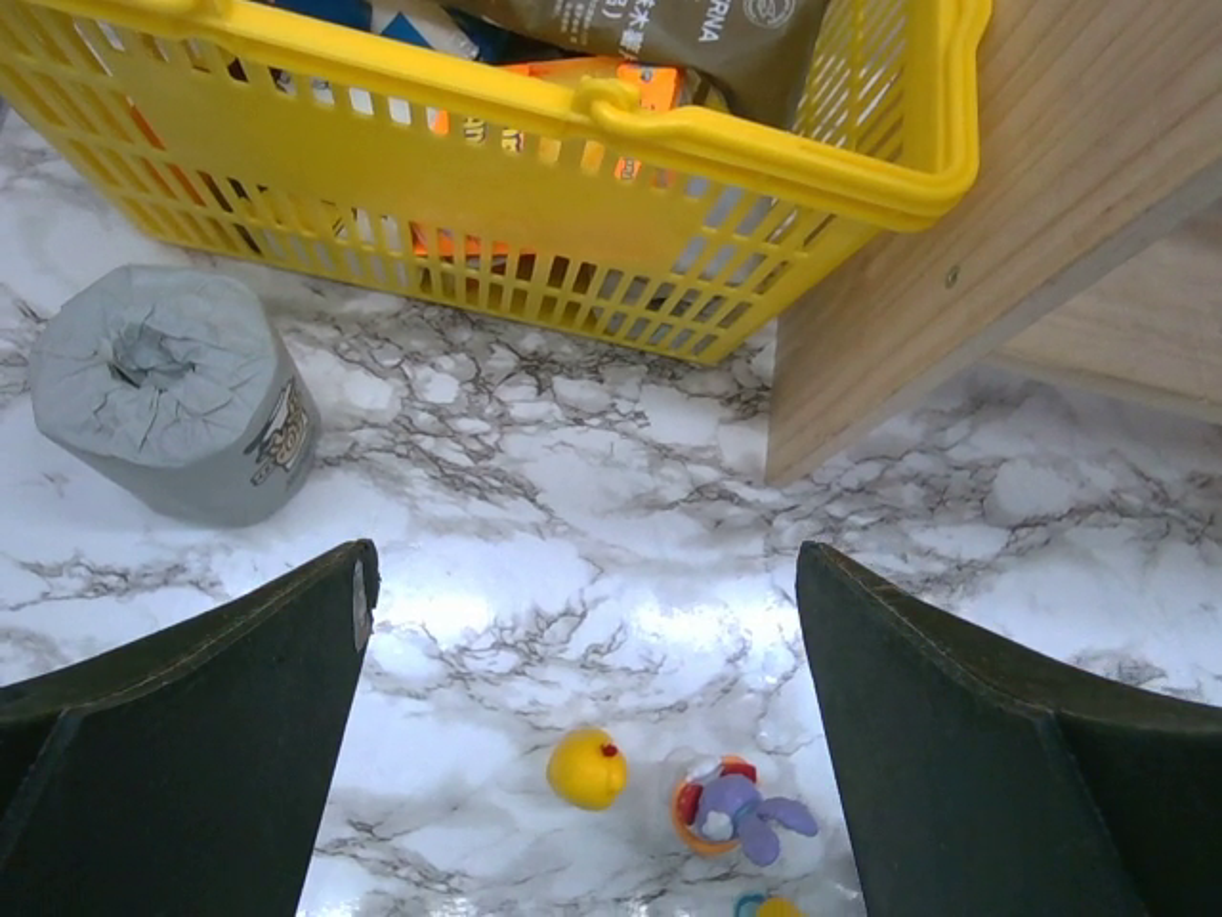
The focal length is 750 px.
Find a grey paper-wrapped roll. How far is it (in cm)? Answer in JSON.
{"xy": [167, 383], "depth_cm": 33.7}
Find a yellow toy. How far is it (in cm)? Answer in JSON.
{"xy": [587, 768], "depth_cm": 37.9}
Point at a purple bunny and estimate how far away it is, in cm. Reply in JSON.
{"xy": [732, 810], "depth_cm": 36.3}
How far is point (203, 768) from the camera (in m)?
0.089
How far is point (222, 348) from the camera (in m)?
0.344
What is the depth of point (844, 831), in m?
0.446
